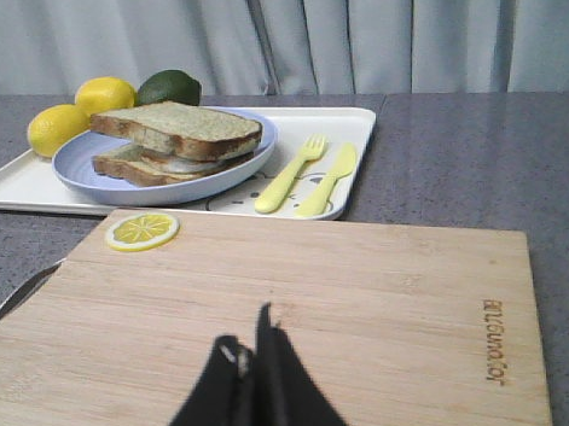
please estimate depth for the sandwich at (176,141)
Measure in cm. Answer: ~51.7 centimeters.
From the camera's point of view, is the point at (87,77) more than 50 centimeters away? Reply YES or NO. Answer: YES.
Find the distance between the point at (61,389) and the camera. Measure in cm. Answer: ~32.6 centimeters.
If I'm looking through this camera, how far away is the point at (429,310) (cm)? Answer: ~36.3 centimeters.
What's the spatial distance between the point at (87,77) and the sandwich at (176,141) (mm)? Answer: ~453 millimeters.
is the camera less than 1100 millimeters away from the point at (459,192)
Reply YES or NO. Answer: YES.
